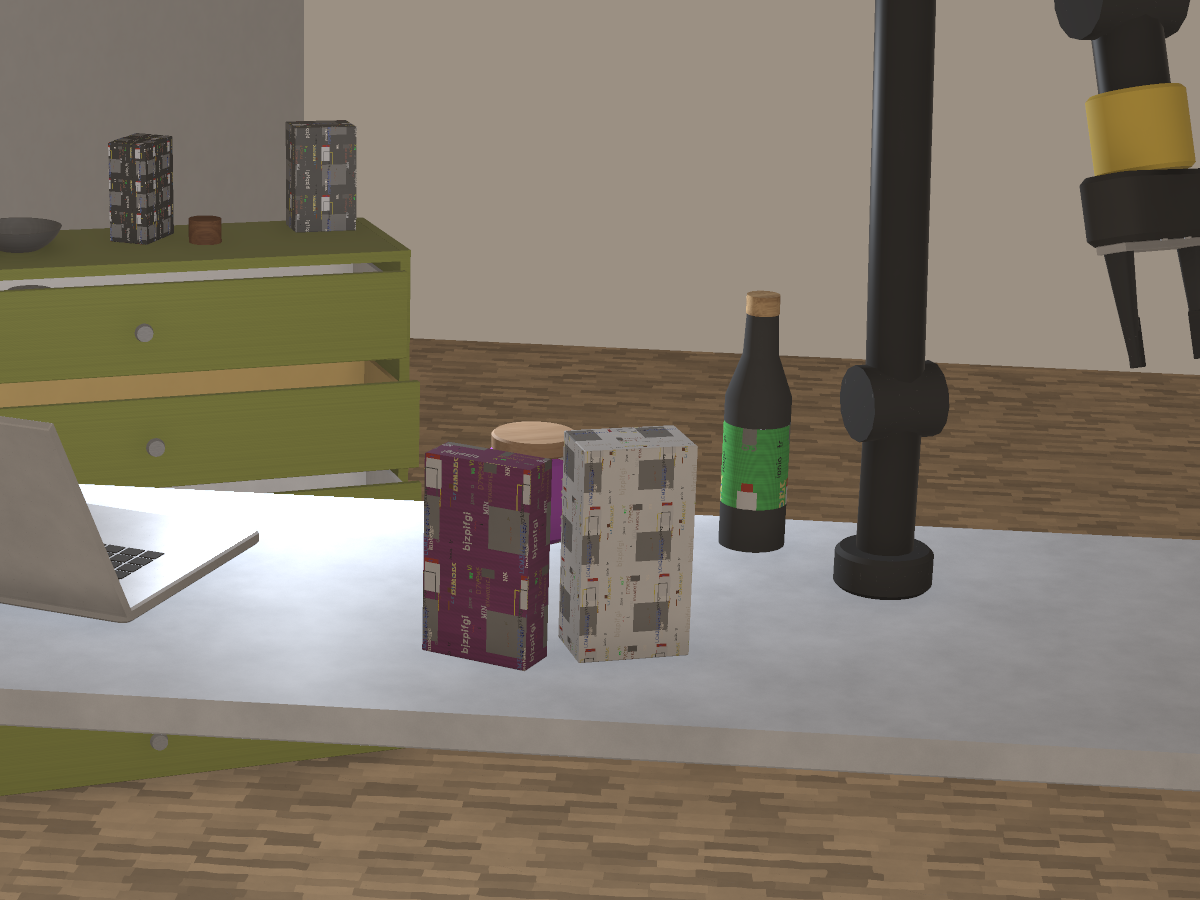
**Question:** If I'm looking through this camera, how far away is the bottle at column 756, row 436 in m? Number only.
**Answer:** 2.31

**Question:** quick q: the surface at column 366, row 609 under 1.2 m from the cam? Write 1 for yes and 0 for no.
**Answer:** 0

**Question:** What is the direct line distance between the surface at column 1127, row 49 and the bottle at column 756, row 436 in m? Number only.
**Answer:** 0.62

**Question:** Between the surface at column 48, row 530 and the box at column 627, row 543, what's the distance in m? Number only.
**Answer:** 0.46

**Question:** farther from camera: the box at column 627, row 543 or the surface at column 565, row 418?
**Answer:** surface at column 565, row 418

**Question:** Find the distance between the surface at column 467, row 625 and the camera. (in m) Number only.
**Answer:** 2.05

**Question:** Please give distance of the surface at column 565, row 418 from the surface at column 1139, row 784. (in m) Number only.
**Answer:** 4.19

